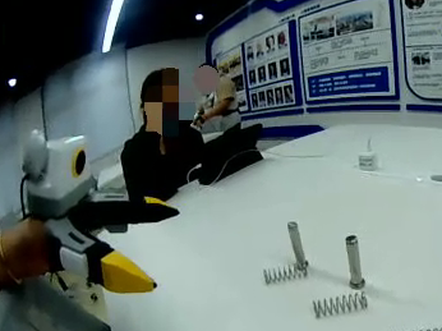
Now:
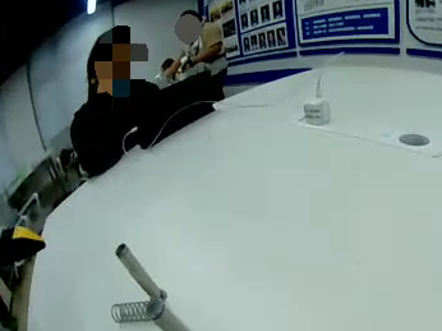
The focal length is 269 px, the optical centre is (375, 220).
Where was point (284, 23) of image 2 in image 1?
[291, 81]
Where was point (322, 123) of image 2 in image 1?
[373, 169]
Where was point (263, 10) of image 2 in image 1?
[271, 67]
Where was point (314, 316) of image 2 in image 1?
[417, 257]
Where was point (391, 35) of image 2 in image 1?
[392, 92]
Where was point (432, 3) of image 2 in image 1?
[427, 60]
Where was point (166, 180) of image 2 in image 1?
[257, 205]
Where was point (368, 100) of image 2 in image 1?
[397, 153]
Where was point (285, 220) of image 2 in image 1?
[379, 221]
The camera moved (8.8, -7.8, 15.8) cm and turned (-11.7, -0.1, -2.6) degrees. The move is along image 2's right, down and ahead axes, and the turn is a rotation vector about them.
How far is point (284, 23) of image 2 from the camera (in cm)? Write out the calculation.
Same point in image 1: (291, 81)
Lens distortion: too large to triangulate
Estimated depth ≈ 222.0 cm
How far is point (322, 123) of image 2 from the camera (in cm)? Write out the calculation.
Same point in image 1: (373, 169)
Lens distortion: too large to triangulate
Estimated depth ≈ 40.6 cm
